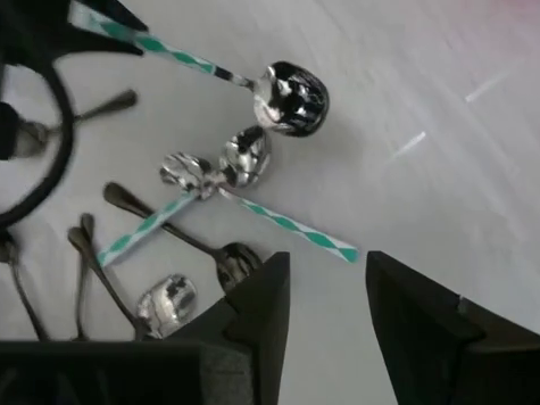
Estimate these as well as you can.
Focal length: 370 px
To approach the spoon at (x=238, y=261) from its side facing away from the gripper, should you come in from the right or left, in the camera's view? Left
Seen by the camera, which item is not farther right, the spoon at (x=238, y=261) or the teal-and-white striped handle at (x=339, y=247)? The spoon
